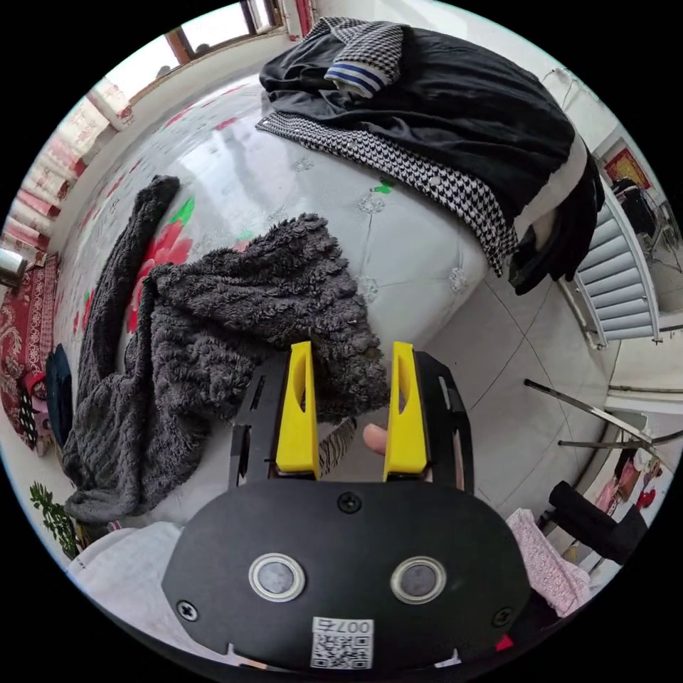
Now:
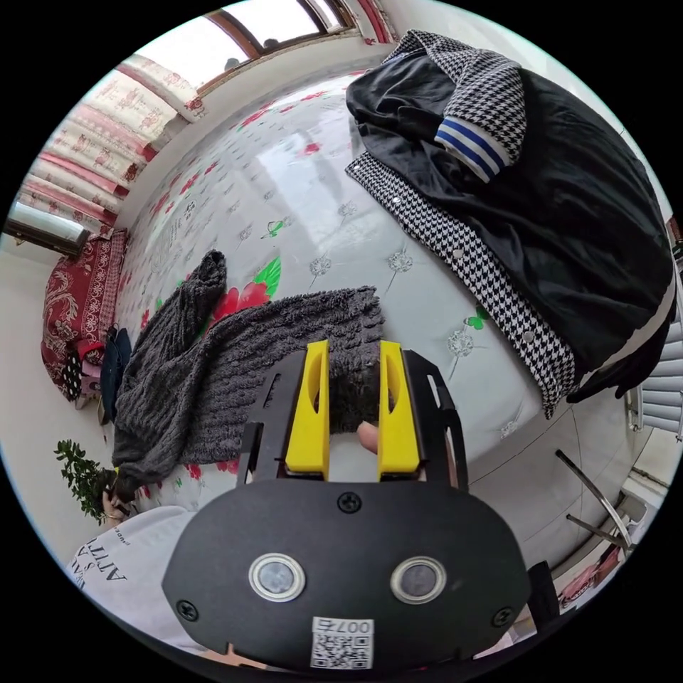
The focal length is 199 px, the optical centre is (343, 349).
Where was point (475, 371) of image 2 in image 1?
[394, 222]
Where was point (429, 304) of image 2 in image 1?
[331, 184]
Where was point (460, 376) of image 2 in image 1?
[379, 229]
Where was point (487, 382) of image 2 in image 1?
[412, 231]
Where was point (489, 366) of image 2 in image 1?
[408, 218]
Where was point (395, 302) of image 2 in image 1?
[298, 190]
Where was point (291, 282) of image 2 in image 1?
[200, 209]
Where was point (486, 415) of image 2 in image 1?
[424, 262]
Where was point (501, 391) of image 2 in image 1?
[432, 238]
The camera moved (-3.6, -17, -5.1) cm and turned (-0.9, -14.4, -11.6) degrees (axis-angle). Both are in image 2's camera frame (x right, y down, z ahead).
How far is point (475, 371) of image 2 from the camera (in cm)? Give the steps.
Same point in image 1: (394, 222)
Lens distortion: too large to triangulate
Depth by eye ≈ 23.9 cm
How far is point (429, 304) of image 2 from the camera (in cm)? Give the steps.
Same point in image 1: (331, 184)
Lens distortion: too large to triangulate
Depth by eye ≈ 26.9 cm
